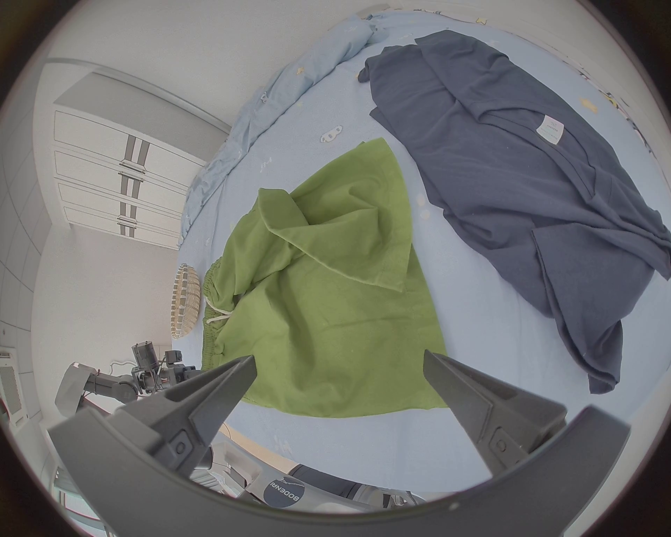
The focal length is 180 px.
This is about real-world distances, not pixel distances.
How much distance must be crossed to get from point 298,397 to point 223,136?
1912mm

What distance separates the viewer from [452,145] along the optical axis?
16.0 centimetres

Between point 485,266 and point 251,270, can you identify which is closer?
point 485,266

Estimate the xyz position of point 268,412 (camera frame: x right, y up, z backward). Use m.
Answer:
(-0.119, -0.257, -0.261)

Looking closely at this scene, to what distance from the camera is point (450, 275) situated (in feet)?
0.512

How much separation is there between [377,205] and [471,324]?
15.9 cm

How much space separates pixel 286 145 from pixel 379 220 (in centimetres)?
36.5

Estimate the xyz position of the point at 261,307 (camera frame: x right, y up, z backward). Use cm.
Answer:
(-11.2, -5.9, -26.4)

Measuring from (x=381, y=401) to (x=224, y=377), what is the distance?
0.165 metres

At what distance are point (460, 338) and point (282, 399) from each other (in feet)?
0.778

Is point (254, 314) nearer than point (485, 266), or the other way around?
point (485, 266)

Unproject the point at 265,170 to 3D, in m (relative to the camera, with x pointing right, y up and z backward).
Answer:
(-0.184, 0.260, -0.428)

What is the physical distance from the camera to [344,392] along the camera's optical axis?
18.6 cm

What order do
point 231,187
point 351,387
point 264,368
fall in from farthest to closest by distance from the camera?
1. point 231,187
2. point 264,368
3. point 351,387

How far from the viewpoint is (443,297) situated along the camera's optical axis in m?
0.156

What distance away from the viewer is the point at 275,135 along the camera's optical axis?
454mm

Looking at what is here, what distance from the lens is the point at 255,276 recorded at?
280 millimetres

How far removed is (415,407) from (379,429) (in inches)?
2.23

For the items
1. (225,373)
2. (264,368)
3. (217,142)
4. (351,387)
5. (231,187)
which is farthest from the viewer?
(217,142)

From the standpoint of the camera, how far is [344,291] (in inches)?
8.52

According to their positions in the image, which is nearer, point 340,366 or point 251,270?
point 340,366

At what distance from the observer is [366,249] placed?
0.184 metres

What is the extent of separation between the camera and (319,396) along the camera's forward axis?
7.71 inches
